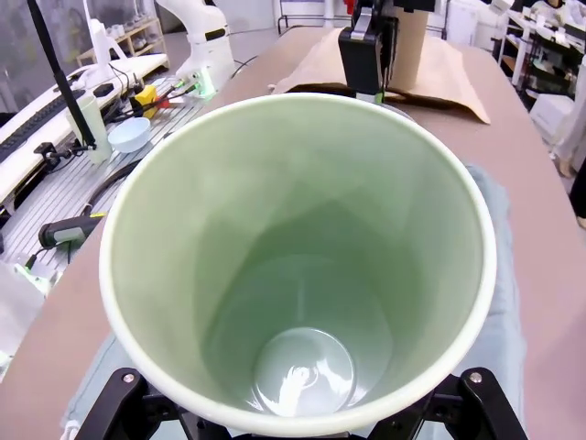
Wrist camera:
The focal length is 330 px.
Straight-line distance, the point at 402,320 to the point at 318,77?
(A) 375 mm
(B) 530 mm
(B)
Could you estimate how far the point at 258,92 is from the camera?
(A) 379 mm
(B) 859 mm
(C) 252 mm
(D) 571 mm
(D)
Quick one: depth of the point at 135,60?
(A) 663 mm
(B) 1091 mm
(B)
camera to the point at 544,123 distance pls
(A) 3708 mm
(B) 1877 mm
(B)
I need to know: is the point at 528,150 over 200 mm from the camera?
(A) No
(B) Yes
(B)
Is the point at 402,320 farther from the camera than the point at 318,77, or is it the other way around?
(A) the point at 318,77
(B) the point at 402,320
(A)
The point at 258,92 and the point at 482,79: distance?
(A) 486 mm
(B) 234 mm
(A)
